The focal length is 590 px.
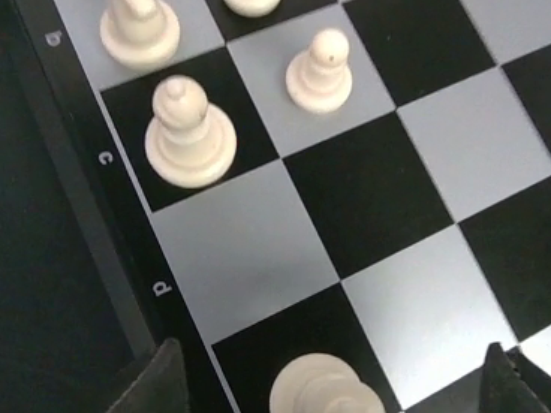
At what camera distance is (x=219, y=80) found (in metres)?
0.140

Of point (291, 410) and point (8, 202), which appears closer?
point (291, 410)

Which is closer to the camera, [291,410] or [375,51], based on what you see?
[291,410]

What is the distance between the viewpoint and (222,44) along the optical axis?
0.466 ft

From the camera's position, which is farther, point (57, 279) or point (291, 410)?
point (57, 279)

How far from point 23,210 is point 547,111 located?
0.437 ft

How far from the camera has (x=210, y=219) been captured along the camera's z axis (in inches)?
5.26

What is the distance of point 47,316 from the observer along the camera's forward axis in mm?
142

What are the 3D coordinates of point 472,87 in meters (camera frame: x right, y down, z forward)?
(0.050, -0.030, 0.145)

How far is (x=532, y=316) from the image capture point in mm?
134

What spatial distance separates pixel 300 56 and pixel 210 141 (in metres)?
0.031

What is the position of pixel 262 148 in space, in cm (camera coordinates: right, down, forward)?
(-0.3, -1.4, 13.8)

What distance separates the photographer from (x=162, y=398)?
0.089m

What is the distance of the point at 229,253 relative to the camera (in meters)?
0.132

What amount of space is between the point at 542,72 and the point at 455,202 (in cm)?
4.5

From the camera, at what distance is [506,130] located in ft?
0.470

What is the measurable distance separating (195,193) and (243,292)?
0.025 m

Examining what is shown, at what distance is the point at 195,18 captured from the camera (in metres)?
0.143

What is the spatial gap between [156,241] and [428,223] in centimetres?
6.3

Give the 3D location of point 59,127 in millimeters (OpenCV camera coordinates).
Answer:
(-49, -18, 137)

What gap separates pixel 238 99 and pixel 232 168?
1.7cm
